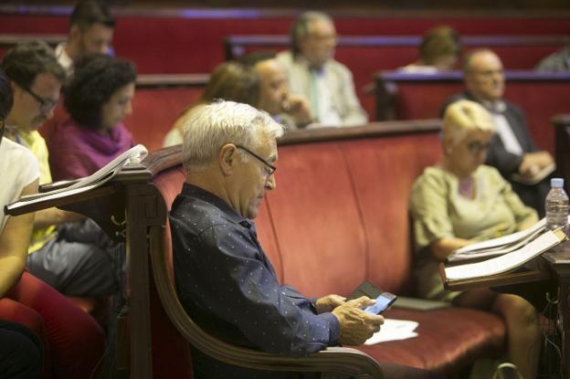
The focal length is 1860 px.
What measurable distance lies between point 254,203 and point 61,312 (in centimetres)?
81

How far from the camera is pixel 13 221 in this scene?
4.86 meters

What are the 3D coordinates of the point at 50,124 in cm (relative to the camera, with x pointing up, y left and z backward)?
(26, 95, -752)

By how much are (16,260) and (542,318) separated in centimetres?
158

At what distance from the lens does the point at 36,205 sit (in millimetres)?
4141

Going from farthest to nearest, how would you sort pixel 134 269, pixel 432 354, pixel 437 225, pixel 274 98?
pixel 274 98
pixel 437 225
pixel 432 354
pixel 134 269

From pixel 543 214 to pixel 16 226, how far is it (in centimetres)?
452

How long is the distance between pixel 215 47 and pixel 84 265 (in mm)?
7242

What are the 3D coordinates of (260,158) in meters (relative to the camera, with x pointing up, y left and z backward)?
(0.08, 0.06, -4.56)

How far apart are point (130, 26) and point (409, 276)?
600 centimetres

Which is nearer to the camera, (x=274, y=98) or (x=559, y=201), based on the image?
(x=559, y=201)

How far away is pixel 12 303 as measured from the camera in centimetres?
491

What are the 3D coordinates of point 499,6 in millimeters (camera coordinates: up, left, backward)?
(1583, -1857, -16109)

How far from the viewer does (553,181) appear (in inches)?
236

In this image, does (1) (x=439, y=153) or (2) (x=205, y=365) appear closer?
(2) (x=205, y=365)

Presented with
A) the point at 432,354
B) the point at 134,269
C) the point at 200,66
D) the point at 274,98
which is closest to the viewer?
the point at 134,269

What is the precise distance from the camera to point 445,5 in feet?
52.2

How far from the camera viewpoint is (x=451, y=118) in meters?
7.26

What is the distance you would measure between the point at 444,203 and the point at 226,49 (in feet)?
14.8

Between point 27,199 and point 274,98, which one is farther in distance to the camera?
point 274,98

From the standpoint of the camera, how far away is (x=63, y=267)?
617 cm

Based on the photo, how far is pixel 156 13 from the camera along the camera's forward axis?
12992 mm

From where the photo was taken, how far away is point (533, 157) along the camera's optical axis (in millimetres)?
9664
